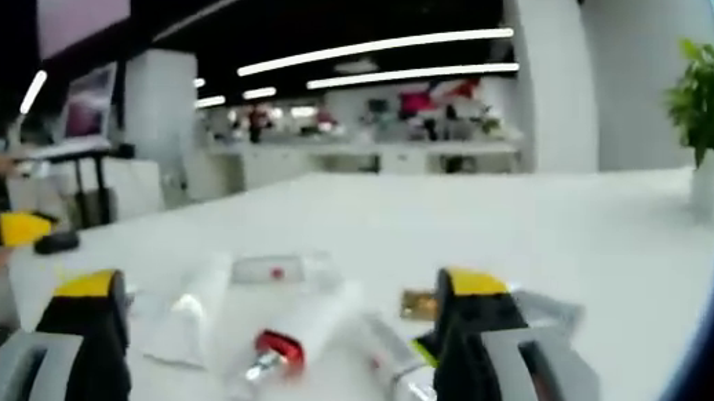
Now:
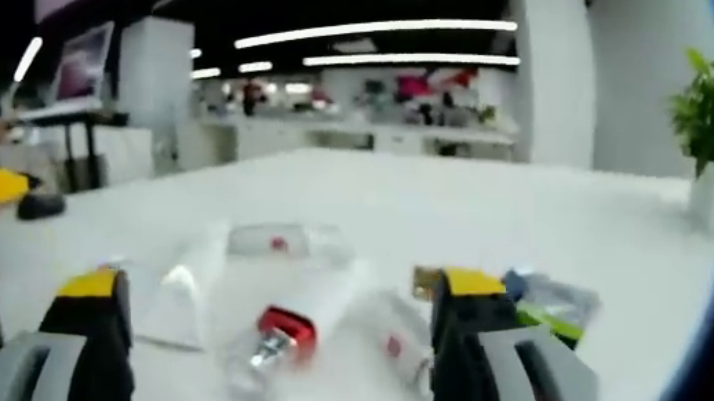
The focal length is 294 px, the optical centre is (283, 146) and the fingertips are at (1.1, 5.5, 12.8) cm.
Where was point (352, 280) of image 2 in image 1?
[340, 303]
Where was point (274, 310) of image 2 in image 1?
[269, 333]
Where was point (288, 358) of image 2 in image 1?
[280, 374]
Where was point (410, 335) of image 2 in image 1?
[387, 354]
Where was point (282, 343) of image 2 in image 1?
[274, 360]
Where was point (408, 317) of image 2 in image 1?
[387, 338]
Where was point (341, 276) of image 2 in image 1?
[329, 300]
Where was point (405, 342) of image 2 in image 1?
[382, 360]
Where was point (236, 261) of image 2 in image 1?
[238, 289]
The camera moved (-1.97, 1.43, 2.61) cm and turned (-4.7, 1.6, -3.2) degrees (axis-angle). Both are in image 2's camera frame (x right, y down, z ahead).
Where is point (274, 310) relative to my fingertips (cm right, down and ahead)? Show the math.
Match in image 1: (269, 333)
Lens distortion: too large to triangulate
Depth ≈ 17.0 cm
Right of the camera ≈ -0.5 cm
Down from the camera ≈ 10.7 cm
Offset = (right, down, depth) - fingertips = (-0.5, 10.7, 17.0) - (1.1, 5.5, 12.8) = (-1.6, 5.2, 4.2) cm
Would the fingertips close on that exact spot? no
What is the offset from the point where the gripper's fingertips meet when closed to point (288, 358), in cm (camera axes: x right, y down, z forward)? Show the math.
Match in image 1: (280, 374)
Lens distortion: too large to triangulate
Depth ≈ 15.4 cm
Right of the camera ≈ 0.4 cm
Down from the camera ≈ 13.8 cm
Offset = (right, down, depth) - fingertips = (0.4, 13.8, 15.4) - (1.1, 5.5, 12.8) = (-0.7, 8.3, 2.6) cm
Would the fingertips close on that exact spot? no
